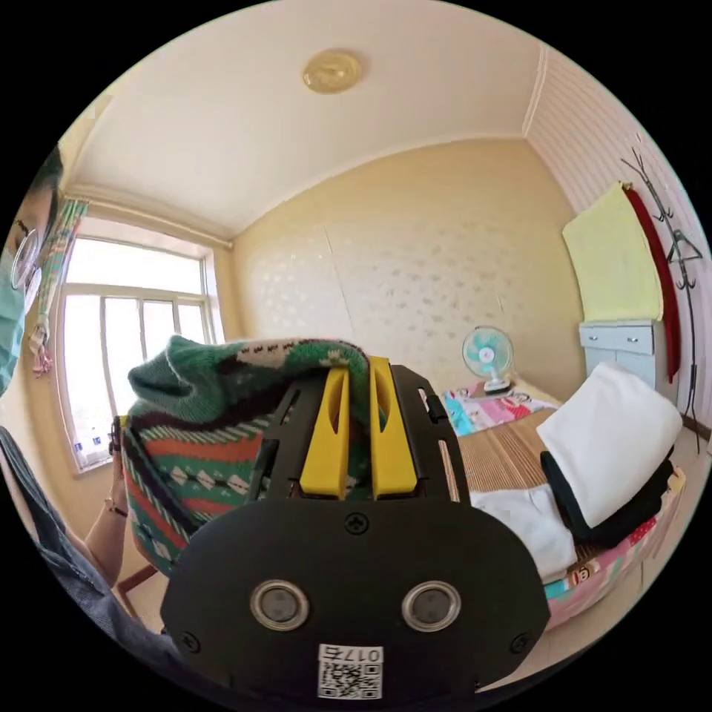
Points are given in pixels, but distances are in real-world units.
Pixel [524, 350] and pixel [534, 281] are 2.2 feet apart.
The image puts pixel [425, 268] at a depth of 5.7 feet.
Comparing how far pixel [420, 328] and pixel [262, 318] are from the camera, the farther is pixel [262, 318].
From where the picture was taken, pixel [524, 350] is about 5.1 feet away.
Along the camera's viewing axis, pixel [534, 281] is 4.6 feet out.
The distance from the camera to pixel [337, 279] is 6.7 feet.
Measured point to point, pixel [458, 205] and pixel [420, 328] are 4.3 feet apart.
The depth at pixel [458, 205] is 5.0 feet.
